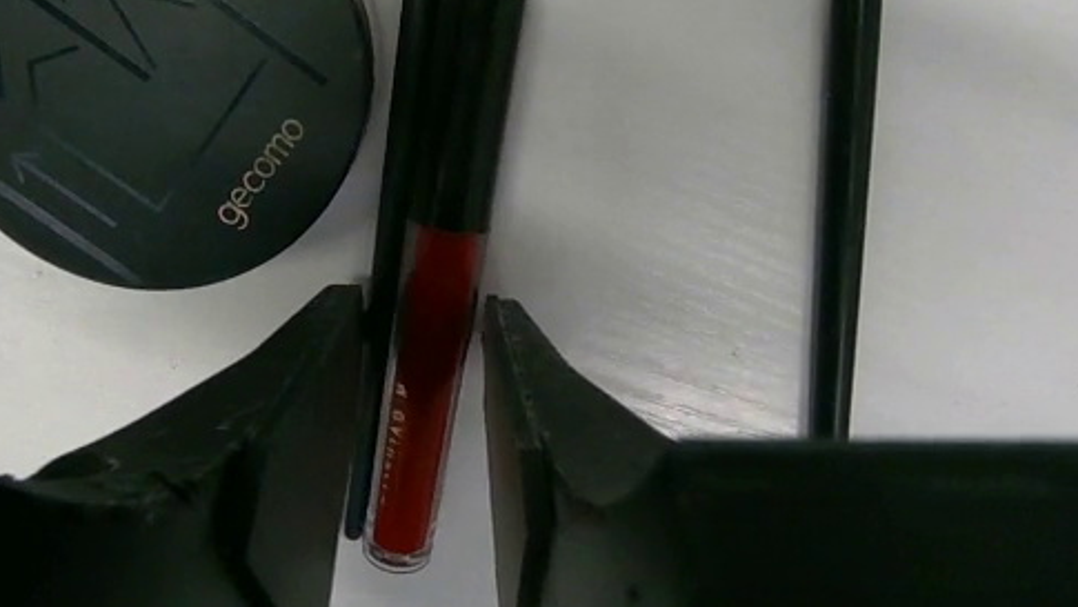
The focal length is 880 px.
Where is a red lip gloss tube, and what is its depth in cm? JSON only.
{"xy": [478, 27], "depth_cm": 13.4}
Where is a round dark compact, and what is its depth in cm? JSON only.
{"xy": [143, 38], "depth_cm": 11.5}
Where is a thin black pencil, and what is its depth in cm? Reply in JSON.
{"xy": [843, 152], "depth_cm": 14.3}
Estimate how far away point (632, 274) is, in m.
0.15
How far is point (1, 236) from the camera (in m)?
0.15
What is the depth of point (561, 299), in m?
0.15
